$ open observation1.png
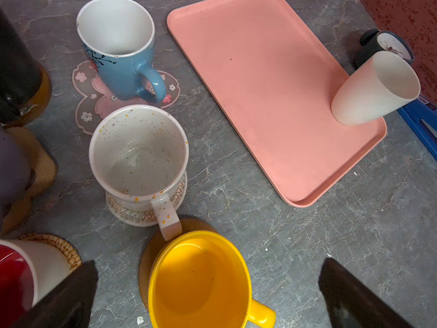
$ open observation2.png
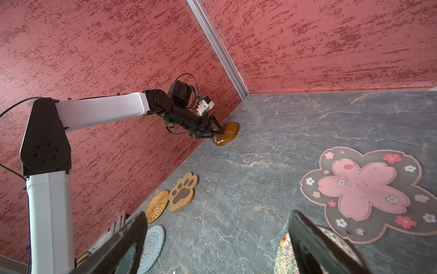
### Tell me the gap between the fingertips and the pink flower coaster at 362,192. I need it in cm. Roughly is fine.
26

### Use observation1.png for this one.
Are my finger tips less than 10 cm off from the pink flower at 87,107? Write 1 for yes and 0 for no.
0

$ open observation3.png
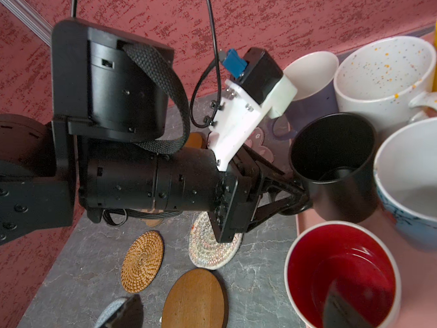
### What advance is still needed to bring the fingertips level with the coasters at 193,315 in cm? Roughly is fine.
13

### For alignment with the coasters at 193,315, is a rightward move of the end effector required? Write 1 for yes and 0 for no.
0

